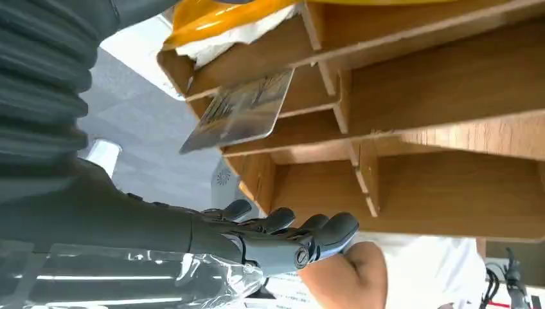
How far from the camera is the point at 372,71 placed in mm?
170

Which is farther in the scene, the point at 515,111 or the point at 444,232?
the point at 444,232

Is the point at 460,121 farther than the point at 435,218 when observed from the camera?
No

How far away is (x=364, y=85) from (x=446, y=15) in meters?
0.065

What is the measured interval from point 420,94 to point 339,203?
0.352 feet

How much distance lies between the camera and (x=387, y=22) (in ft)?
0.389

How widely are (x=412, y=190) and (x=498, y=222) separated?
0.050m

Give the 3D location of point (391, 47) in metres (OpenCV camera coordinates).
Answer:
(0.069, -0.063, 0.160)

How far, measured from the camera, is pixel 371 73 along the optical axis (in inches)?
6.67

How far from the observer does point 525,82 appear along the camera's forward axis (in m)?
0.122

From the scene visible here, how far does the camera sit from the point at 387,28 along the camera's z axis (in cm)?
11.7

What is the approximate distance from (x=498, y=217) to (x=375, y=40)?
13.5 cm

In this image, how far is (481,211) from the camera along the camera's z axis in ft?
0.564

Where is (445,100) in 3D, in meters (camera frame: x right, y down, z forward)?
(0.086, -0.028, 0.137)

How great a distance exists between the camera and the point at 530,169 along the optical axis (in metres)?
0.168

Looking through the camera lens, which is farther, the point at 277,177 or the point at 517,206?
the point at 277,177

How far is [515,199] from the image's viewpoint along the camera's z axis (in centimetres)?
16.6
